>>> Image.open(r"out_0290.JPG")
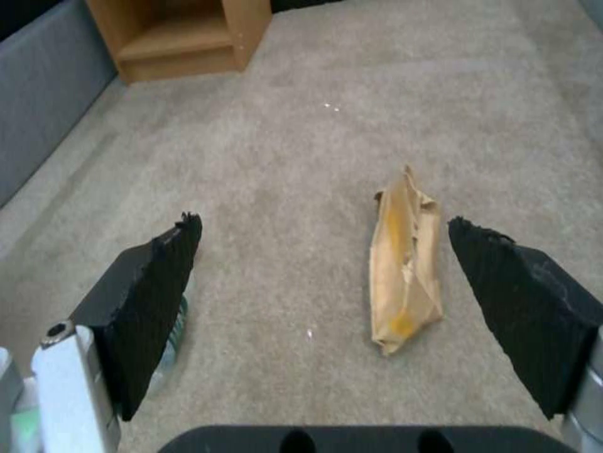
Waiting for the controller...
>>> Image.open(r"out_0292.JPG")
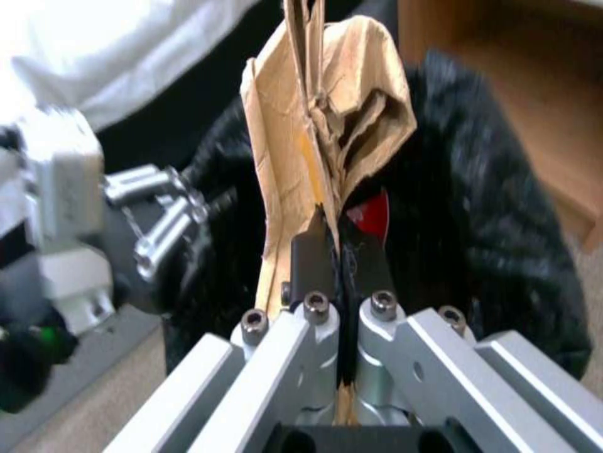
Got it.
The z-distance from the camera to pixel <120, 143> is 476 mm.
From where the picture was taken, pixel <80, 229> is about 181 mm away.
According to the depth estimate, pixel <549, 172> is 484 mm from the camera.
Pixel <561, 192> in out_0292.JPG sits 471 mm from the camera.
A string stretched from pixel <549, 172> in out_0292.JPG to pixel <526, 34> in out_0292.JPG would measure 285 mm.
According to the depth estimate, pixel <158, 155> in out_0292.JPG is 521 mm from the camera.
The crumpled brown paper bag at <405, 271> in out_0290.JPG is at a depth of 323 mm.
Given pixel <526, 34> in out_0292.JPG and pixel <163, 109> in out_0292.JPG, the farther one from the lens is pixel <526, 34> in out_0292.JPG.
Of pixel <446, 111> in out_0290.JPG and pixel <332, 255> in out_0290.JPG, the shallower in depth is pixel <332, 255> in out_0290.JPG.
